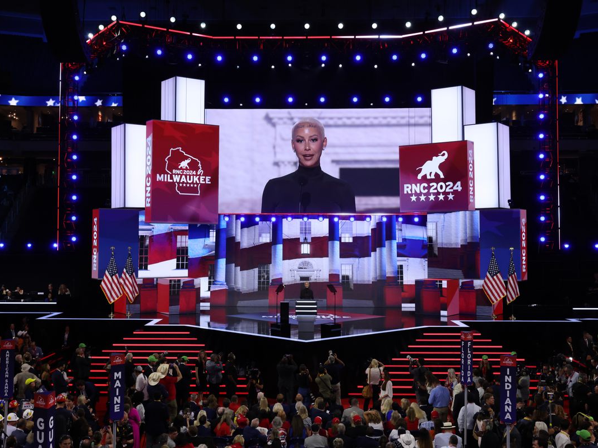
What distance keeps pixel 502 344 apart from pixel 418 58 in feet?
35.6

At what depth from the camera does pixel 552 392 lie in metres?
13.8

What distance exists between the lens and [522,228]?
2590 cm

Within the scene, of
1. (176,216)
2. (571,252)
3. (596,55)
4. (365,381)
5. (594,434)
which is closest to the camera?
(594,434)

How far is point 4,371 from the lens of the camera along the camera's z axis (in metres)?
12.3

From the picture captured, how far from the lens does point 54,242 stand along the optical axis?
34.1m

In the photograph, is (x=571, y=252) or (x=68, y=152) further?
(x=571, y=252)

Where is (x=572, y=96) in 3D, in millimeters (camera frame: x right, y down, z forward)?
(15158, -7099, 41069)

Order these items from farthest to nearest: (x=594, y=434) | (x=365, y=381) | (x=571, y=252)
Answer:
(x=571, y=252) > (x=365, y=381) > (x=594, y=434)

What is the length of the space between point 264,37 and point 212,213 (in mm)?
6475

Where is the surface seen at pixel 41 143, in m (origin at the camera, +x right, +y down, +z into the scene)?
(-13.66, -4.30, 38.99)

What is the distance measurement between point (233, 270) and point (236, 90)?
6971 millimetres

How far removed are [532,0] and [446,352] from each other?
20109mm

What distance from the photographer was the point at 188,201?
995 inches

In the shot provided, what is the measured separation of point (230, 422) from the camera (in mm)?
12096

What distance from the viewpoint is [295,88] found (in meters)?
28.5

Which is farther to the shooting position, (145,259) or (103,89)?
(103,89)

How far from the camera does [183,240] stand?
1060 inches

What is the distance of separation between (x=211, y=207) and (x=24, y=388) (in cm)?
1156

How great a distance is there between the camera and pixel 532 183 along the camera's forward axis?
34.8 metres

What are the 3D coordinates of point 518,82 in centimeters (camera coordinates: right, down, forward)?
(1266, -816, 4266)

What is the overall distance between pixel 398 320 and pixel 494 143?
24.9ft
